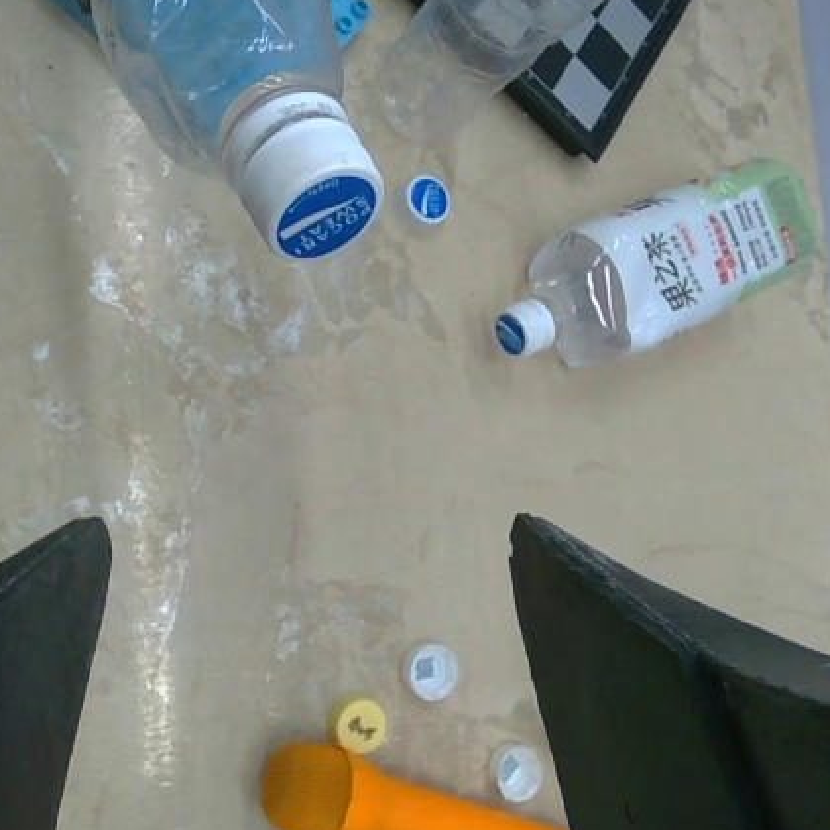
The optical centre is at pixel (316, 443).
Prompt: Report the 3D vector pointing from the gripper's fingertips to the blue baseplate. Axes: x right, y down, z forward. Units: inches.
Response: 0.8, -10.4, 11.2

Prompt: To reach the bottle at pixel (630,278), what x, y, z offset in inches should be added to the fingertip position? Axes are the camera's: x right, y down, z forward.
Response: 6.9, -4.3, 11.0

Prompt: How would the fingertips need to move, in inches along the camera axes x right, y down, z forward, to reach the orange toy? Give x, y, z.
Response: 0.2, 5.9, 8.5

